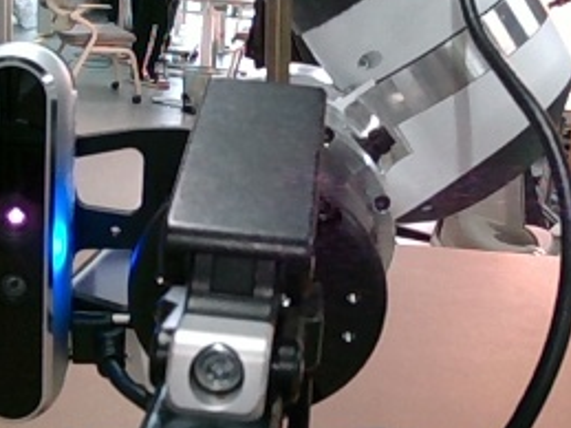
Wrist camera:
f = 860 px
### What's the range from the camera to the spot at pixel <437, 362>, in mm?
~1081 mm

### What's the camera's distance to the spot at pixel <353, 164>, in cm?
~30.7 cm

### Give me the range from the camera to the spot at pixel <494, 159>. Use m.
~0.324 m

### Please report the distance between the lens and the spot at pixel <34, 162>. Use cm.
~23.0 cm

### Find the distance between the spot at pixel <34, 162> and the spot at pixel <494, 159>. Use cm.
~17.5 cm

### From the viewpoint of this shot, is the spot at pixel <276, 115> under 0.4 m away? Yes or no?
yes

